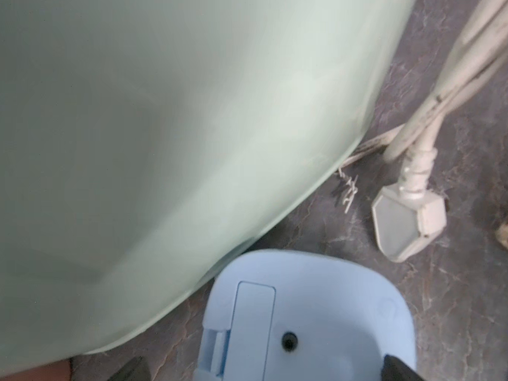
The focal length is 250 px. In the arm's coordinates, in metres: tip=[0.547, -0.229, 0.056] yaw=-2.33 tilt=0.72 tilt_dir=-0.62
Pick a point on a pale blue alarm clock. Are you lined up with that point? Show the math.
Pale blue alarm clock: pixel (301, 346)
Where the gripper would land if lowered vertically: (267, 361)
Gap right in the image ≈ 0.014 m
Gap up in the image ≈ 0.006 m
Image right, in the arm's axes = (cos(yaw), sin(yaw)) = (cos(-2.33), sin(-2.33)) = (-0.688, -0.725)
Image up, in the arm's axes = (-sin(yaw), cos(yaw)) = (0.725, -0.688)
Move = gap right × image right + gap up × image up = 0.014 × (-0.688, -0.725) + 0.006 × (0.725, -0.688) = (-0.005, -0.014) m
Goal = tip + move = (0.547, -0.229) + (-0.005, -0.014) = (0.542, -0.243) m
Length of the move = √((-0.005)² + (-0.014)²) = 0.015 m
Lined up (within 0.02 m)? 0.015 < 0.02, so yes
